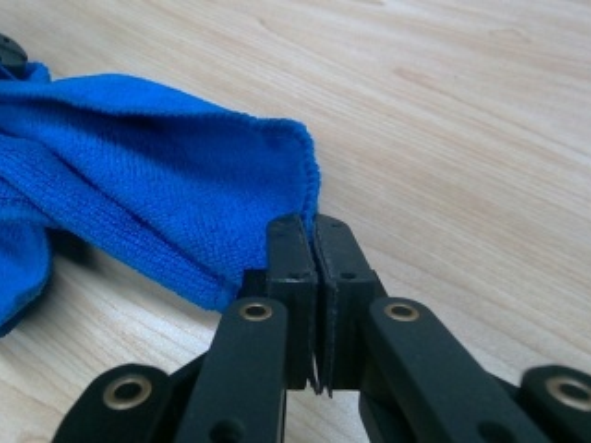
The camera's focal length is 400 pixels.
Estimate the distance from the camera to pixel column 370, row 152. In centimeters, please.
18.4
Quick one: depth of pixel column 398, row 131? In centimeters, please.
19.0
Say the depth of pixel column 265, row 187. In centimeters, please.
14.5
What depth does the camera see pixel column 346, row 48 at? In centimeters, please.
22.5
Distance between pixel column 370, row 152 and pixel column 412, row 135 please
In centimeters, please.
2.2
distance camera pixel column 45, row 48
In centimeters, please.
23.8
